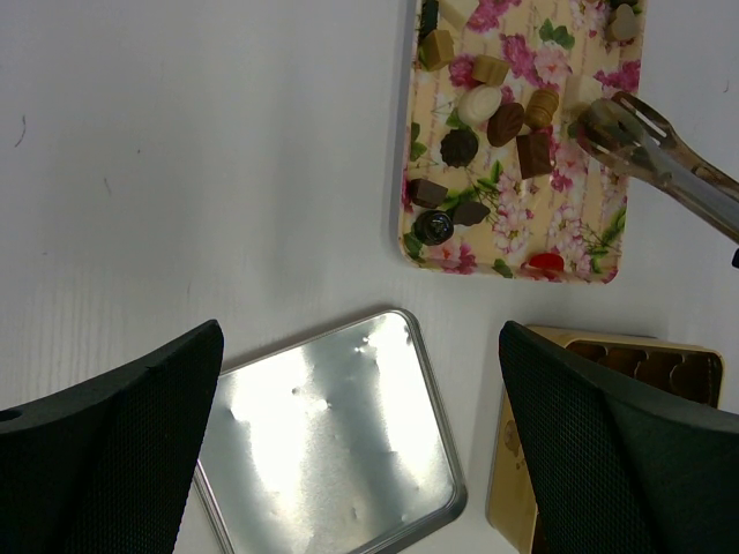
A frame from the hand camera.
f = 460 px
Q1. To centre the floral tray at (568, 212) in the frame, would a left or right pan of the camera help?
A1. right

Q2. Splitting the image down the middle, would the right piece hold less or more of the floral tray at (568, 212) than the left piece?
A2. more

